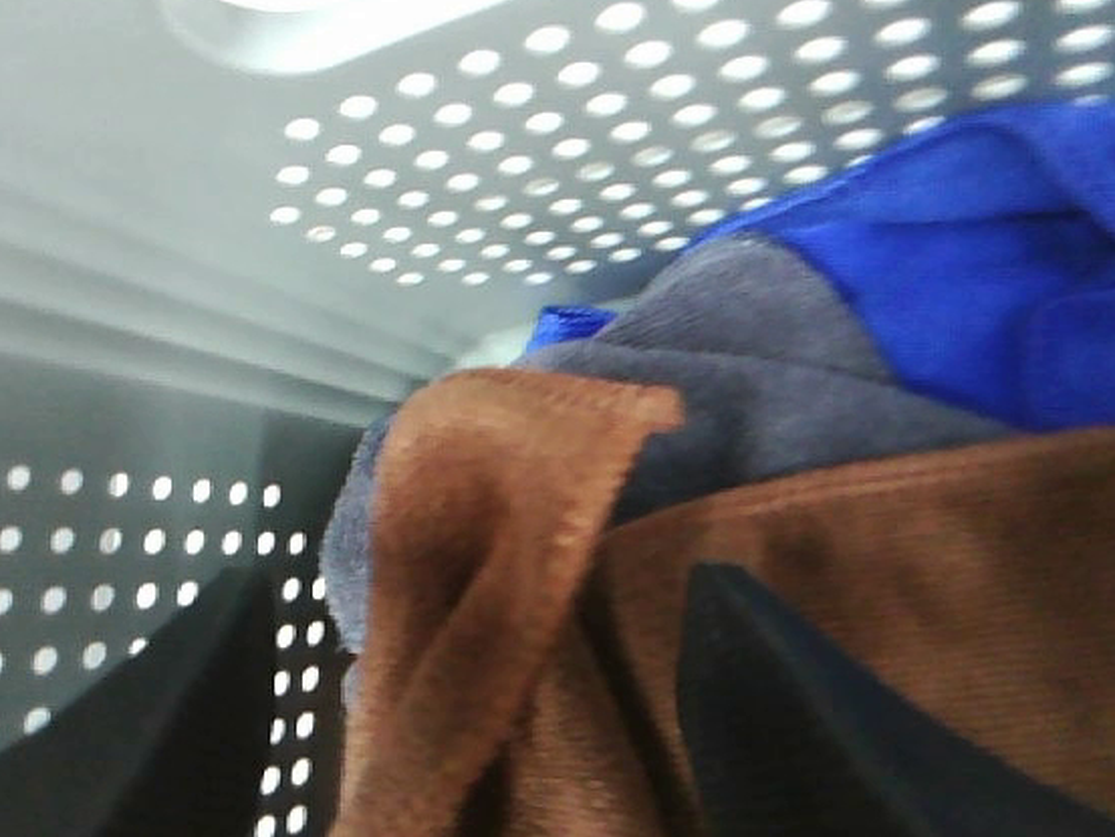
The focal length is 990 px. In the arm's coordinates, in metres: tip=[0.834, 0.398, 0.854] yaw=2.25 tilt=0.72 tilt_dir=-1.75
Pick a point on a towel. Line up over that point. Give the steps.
Towel: at (499, 606)
Spot straight below the gripper: (500, 634)
Error right in the picture ≈ -0.001 m
Error up in the picture ≈ 0.003 m
Picture right, in the arm's axes = (cos(yaw), sin(yaw)) = (cos(2.25), sin(2.25)) = (-0.628, 0.778)
Picture up, in the arm's axes = (-sin(yaw), cos(yaw)) = (-0.778, -0.628)
Move = error right × picture right + error up × picture up = -0.001 × (-0.628, 0.778) + 0.003 × (-0.778, -0.628) = (-0.002, -0.003) m
Target = tip + move = (0.834, 0.398) + (-0.002, -0.003) = (0.832, 0.395) m
Distance to move = √((-0.002)² + (-0.003)²) = 0.004 m
Already lined up (within 0.02 m)? 0.004 < 0.02, so yes
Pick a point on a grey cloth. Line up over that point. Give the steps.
Grey cloth: at (740, 341)
Spot straight below the gripper: (500, 634)
Error right in the picture ≈ 0.017 m
Error up in the picture ≈ 0.047 m
Picture right, in the arm's axes = (cos(yaw), sin(yaw)) = (cos(2.25), sin(2.25)) = (-0.628, 0.778)
Picture up, in the arm's axes = (-sin(yaw), cos(yaw)) = (-0.778, -0.628)
Move = error right × picture right + error up × picture up = 0.017 × (-0.628, 0.778) + 0.047 × (-0.778, -0.628) = (-0.047, -0.016) m
Target = tip + move = (0.834, 0.398) + (-0.047, -0.016) = (0.787, 0.382) m
Distance to move = √((-0.047)² + (-0.016)²) = 0.050 m
Already lined up (within 0.02 m)? 0.050 ≥ 0.02, so no
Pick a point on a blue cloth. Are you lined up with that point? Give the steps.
Blue cloth: at (962, 263)
Spot straight below the gripper: (500, 634)
Error right in the picture ≈ 0.053 m
Error up in the picture ≈ 0.058 m
Picture right, in the arm's axes = (cos(yaw), sin(yaw)) = (cos(2.25), sin(2.25)) = (-0.628, 0.778)
Picture up, in the arm's axes = (-sin(yaw), cos(yaw)) = (-0.778, -0.628)
Move = error right × picture right + error up × picture up = 0.053 × (-0.628, 0.778) + 0.058 × (-0.778, -0.628) = (-0.078, 0.005) m
Target = tip + move = (0.834, 0.398) + (-0.078, 0.005) = (0.756, 0.403) m
Distance to move = √((-0.078)² + 0.005²) = 0.078 m
Lined up (within 0.02 m)? 0.078 ≥ 0.02, so no
